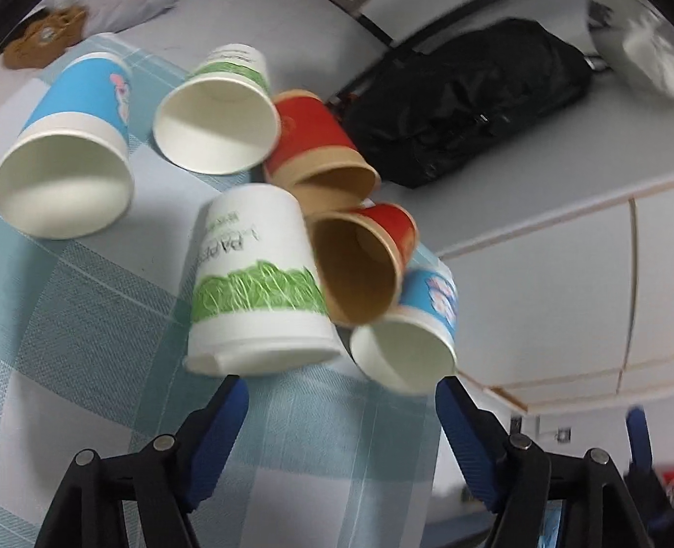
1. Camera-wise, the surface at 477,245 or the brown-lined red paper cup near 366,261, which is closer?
brown-lined red paper cup near 366,261
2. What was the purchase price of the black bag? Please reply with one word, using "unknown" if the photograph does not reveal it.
Unknown
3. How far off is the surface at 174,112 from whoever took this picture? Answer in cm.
14.3
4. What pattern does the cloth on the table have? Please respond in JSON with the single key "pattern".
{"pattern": "checked"}
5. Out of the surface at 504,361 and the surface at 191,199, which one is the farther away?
surface at 504,361
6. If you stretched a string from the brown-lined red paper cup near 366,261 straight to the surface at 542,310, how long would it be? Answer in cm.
47.0
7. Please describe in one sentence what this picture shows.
The picture shows several paper cups in assorted colours above a cloth-covered table, with the dark fingers of a gripper in the foreground and a black item in the background.
